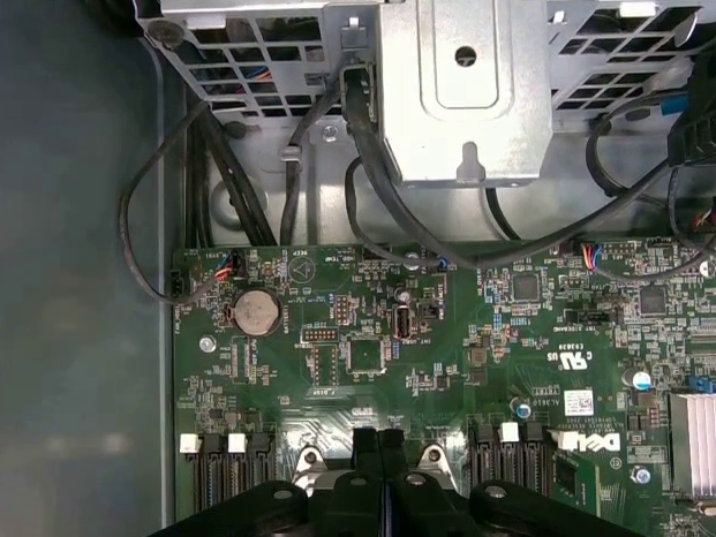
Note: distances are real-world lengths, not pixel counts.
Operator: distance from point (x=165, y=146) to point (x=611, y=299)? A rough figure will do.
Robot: About 0.21m apart.
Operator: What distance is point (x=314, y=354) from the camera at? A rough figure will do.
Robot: Maybe 0.21m.
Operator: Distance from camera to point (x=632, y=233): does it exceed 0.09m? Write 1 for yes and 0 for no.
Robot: 1
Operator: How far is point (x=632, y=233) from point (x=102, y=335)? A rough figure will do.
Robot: They're about 0.23m apart.
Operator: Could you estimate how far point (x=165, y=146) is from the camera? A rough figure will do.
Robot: Depth: 0.19m.
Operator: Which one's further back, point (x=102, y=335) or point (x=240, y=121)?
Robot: Farther: point (x=240, y=121)
